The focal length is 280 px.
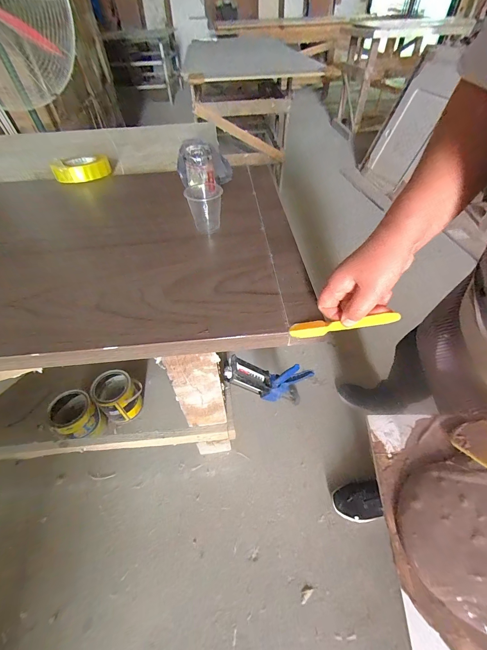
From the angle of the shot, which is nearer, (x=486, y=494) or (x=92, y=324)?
(x=486, y=494)

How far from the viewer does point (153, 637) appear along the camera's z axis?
0.737 m

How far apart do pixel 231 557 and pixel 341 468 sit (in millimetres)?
439

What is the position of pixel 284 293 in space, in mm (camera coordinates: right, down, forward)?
(59, -45, 402)

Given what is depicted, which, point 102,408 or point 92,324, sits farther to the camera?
point 102,408

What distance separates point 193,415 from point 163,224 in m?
0.507

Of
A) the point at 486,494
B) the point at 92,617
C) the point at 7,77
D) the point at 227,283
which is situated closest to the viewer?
the point at 486,494

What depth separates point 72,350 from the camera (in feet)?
1.142

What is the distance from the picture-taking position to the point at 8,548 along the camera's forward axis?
859 millimetres

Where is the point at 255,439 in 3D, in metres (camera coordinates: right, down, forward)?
(0.043, 0.424, 1.053)

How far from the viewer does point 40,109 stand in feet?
4.459

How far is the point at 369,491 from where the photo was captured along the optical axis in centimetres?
88.1

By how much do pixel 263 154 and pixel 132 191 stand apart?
7.136 ft

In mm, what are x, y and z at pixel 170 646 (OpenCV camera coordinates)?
(-186, 817, 721)

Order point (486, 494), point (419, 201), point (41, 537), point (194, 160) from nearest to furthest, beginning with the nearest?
1. point (486, 494)
2. point (419, 201)
3. point (194, 160)
4. point (41, 537)

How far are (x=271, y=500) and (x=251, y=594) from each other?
23.6 centimetres

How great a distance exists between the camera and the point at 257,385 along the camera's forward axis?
0.967 meters

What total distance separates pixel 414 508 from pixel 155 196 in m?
0.661

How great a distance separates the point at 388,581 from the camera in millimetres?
792

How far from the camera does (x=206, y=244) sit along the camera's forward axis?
48.2cm

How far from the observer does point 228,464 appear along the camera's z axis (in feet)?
3.275

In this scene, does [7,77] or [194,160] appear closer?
[194,160]

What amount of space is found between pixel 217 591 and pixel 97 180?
111.6cm
